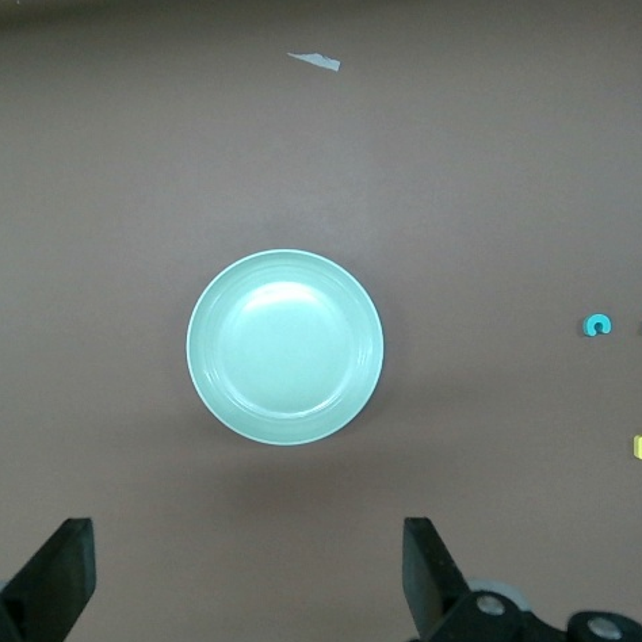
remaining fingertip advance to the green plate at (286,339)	383 mm.
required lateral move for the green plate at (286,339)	Right.
